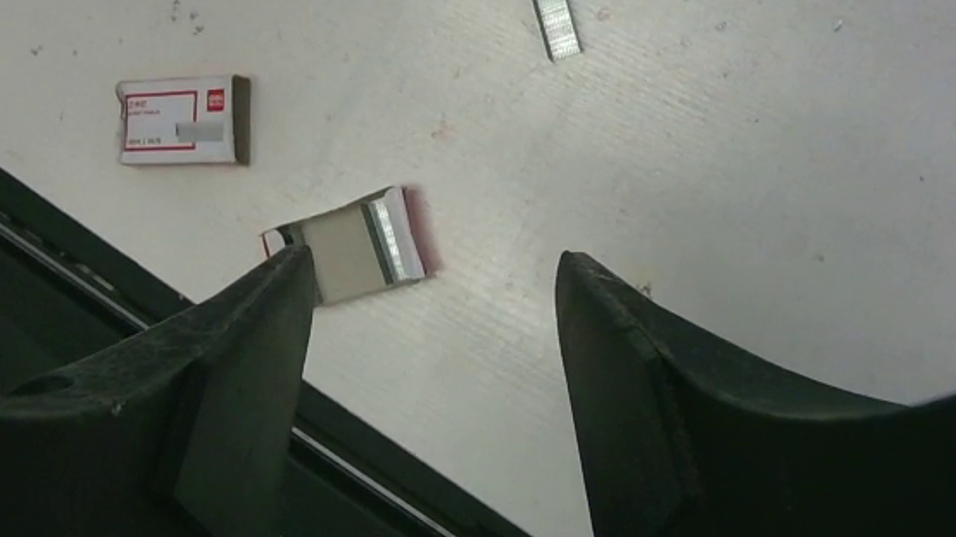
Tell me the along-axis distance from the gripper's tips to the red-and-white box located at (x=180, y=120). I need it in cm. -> About 13.5 cm
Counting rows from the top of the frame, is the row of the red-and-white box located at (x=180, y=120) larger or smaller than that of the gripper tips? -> Smaller
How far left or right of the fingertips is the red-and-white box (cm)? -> Left: 11.7 cm
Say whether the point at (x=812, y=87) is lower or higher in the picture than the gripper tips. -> Higher
